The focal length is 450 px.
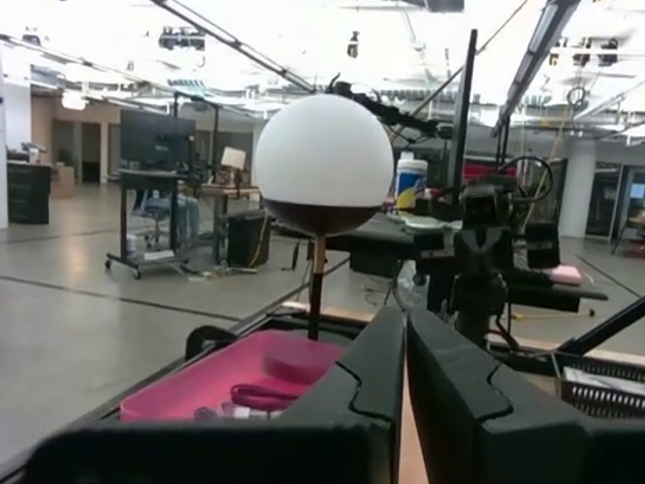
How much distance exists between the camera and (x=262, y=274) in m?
4.46

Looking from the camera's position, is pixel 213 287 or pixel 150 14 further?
pixel 150 14

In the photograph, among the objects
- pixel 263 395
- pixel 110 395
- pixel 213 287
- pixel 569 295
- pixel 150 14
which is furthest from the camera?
pixel 150 14

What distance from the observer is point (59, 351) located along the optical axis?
2.76m

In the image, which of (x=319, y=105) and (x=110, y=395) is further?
(x=110, y=395)

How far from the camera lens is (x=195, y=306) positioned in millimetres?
3540

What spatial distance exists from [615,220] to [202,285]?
429.7 cm

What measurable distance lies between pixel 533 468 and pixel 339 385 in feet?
0.10

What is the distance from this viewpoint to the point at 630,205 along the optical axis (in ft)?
14.85

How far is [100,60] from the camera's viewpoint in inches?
218.82

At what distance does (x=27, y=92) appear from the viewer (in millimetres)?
5642

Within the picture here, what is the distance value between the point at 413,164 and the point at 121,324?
2380mm

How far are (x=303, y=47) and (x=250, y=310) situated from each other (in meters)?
3.06

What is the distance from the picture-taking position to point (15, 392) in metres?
2.33

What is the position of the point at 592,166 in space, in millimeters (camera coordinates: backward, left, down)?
(-4561, -2896, -814)

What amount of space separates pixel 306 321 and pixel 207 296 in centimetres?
301.1

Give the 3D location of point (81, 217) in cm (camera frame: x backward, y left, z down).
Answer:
(-593.9, 302.0, -30.4)

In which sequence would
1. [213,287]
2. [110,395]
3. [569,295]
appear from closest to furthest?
1. [569,295]
2. [110,395]
3. [213,287]

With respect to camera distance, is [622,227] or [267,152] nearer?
[267,152]

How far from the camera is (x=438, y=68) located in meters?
4.72

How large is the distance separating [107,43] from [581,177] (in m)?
5.62

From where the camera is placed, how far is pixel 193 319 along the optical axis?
3.29 metres

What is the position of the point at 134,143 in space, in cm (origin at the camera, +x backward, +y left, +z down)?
(-431.3, 172.2, -90.1)
